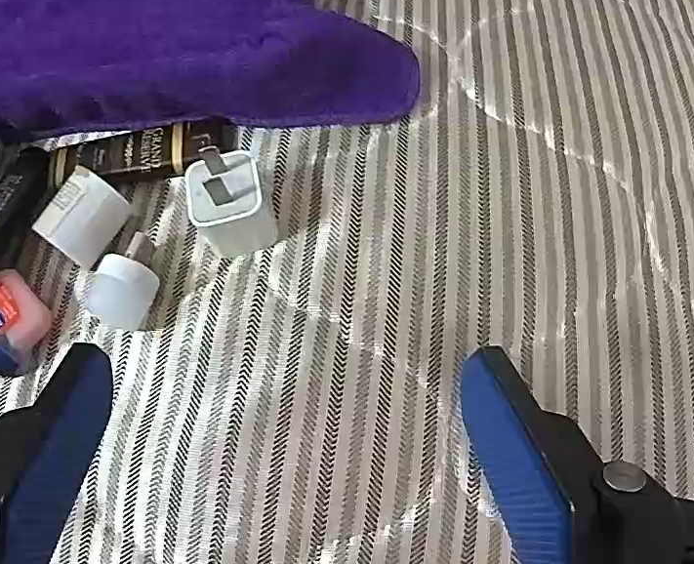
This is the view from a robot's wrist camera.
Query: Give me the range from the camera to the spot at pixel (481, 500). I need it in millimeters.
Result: Approximately 184 millimetres.
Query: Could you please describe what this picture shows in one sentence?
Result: A gripper with two blue-padded fingers is over a striped, quilted fabric surface, with white plug adapters, a dark box with gold lettering, other small items and a purple cloth towards the upper left.
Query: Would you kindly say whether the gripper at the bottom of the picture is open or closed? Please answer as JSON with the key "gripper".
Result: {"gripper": "open"}
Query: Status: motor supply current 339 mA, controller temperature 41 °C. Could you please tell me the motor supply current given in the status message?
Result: The motor supply current is 339 mA.
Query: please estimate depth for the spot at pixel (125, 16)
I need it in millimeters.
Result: 274 millimetres, roughly.
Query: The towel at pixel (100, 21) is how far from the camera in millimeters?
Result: Somewhere near 274 millimetres.
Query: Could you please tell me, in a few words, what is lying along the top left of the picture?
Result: A purple cloth, like a towel.
